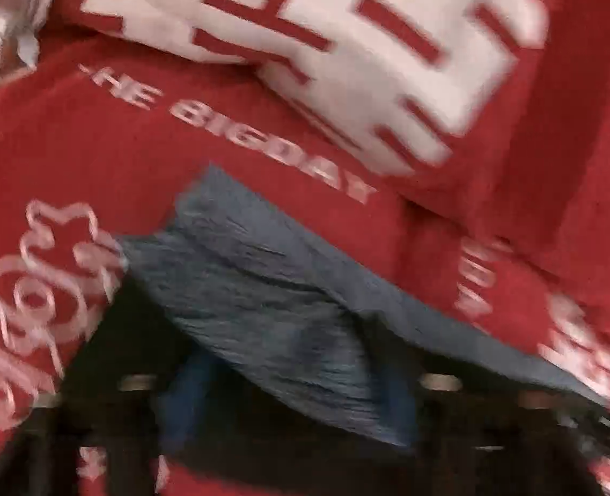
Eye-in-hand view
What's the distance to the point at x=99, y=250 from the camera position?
It's about 19.9 cm away.

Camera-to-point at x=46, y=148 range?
The depth is 19.8 cm.

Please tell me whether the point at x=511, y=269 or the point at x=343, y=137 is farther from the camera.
Farther: the point at x=511, y=269

